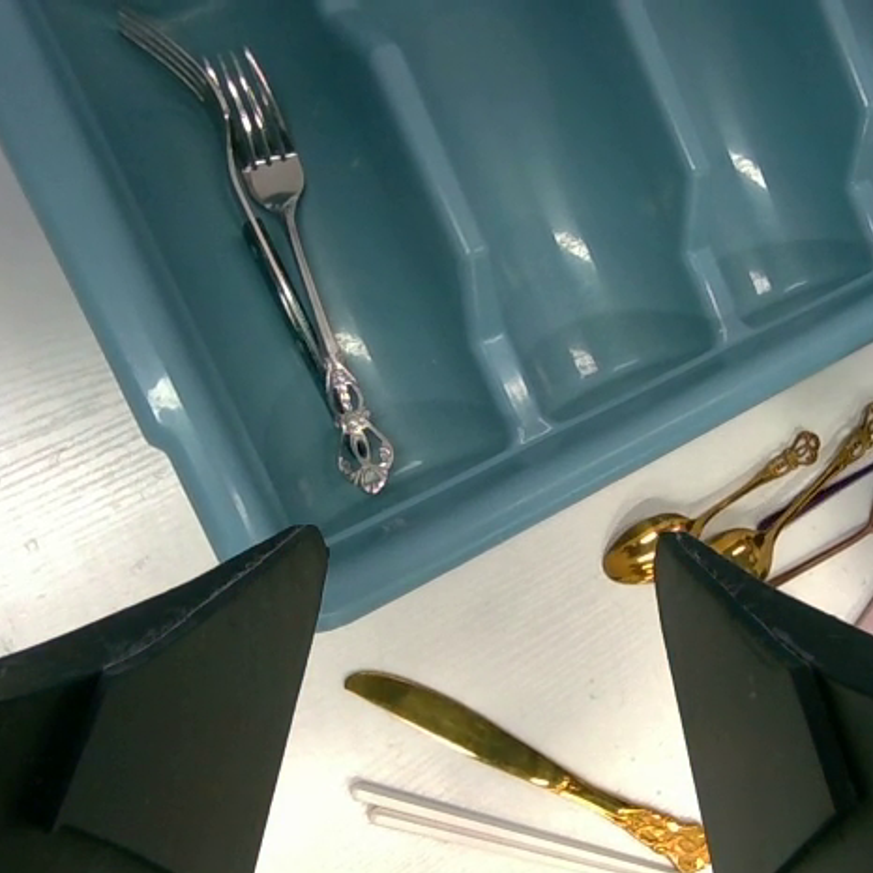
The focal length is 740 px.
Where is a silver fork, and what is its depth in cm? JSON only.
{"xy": [272, 169], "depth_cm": 32.4}
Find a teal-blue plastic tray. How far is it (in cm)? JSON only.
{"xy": [596, 220], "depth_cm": 37.8}
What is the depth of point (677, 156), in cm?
33.8
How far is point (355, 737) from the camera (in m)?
0.34
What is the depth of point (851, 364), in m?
0.46
